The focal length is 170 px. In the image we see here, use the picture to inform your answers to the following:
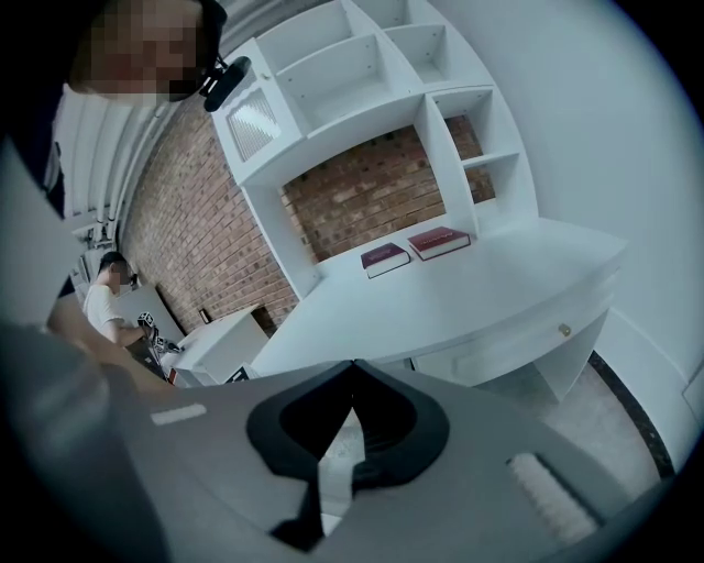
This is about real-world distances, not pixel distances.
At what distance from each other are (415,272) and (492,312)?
10.38 inches

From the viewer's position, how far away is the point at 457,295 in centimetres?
29.5

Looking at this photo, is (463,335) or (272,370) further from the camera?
(272,370)

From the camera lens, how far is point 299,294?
0.645 metres

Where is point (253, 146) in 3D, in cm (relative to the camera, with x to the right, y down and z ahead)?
(-34.9, -45.8, 43.0)

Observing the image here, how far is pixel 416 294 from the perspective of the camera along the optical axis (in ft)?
1.192

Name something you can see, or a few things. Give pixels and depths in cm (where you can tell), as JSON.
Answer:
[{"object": "person", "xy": [108, 308]}, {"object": "curved white desk", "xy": [463, 296], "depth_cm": 28.3}]

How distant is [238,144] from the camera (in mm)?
425

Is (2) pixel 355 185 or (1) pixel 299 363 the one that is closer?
(1) pixel 299 363

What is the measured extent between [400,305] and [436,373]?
0.154m

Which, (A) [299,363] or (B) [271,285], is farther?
(B) [271,285]

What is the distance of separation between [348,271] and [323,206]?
1.148ft

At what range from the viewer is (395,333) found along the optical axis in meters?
0.279

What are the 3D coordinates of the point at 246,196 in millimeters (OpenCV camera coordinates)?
(-395, -304, 509)

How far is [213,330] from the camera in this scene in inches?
36.87

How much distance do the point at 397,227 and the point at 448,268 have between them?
0.443 metres

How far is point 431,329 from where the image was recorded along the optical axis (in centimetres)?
25.0

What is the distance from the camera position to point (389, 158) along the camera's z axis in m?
0.653
